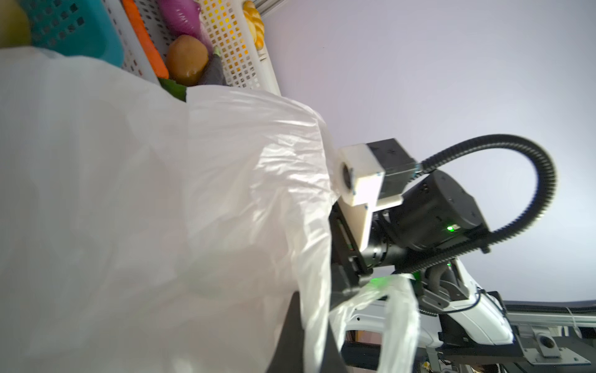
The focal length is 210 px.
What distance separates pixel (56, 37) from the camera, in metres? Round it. ~0.21 metres
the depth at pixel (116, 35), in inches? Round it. ~8 inches
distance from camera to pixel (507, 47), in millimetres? ~496 millimetres
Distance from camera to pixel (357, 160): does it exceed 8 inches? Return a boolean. False
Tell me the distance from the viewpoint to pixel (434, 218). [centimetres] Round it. ~18 centimetres
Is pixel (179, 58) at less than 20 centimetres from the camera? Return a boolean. False
